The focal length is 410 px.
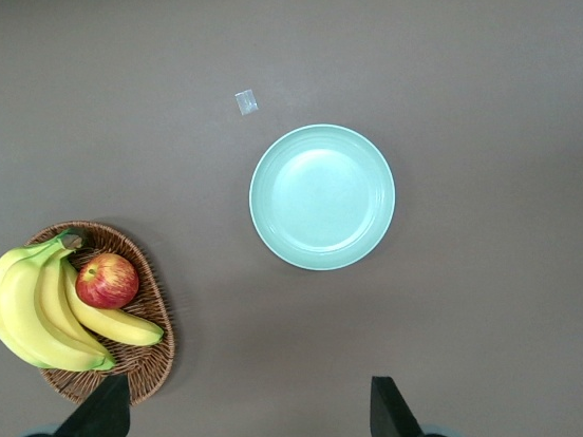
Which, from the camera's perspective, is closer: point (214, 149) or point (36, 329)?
point (36, 329)

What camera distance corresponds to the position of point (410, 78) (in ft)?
1.86

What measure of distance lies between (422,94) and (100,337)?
0.57 m

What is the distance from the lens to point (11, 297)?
46.6 centimetres

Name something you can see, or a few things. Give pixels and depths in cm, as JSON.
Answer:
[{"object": "pale green plate", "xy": [322, 196], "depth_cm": 57.8}, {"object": "red apple", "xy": [106, 280], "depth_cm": 51.4}, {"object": "woven basket", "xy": [152, 300], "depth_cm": 56.4}]

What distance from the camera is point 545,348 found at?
2.009 ft

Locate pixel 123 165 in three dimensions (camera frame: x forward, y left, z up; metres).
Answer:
(0.566, 0.236, 0.075)

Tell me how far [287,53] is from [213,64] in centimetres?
10.1

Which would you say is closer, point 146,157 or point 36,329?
point 36,329

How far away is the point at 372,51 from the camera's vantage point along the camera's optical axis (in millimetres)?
562

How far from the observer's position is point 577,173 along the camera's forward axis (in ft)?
1.93

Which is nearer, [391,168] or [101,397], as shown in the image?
[101,397]

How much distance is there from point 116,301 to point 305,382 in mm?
298

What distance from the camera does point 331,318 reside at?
598 mm

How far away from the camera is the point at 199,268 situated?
1.922ft

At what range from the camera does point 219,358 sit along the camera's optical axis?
23.60 inches

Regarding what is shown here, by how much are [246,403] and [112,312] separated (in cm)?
24.1

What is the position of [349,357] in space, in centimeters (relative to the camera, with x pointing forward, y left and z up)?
(60.5, -8.5, -20.6)
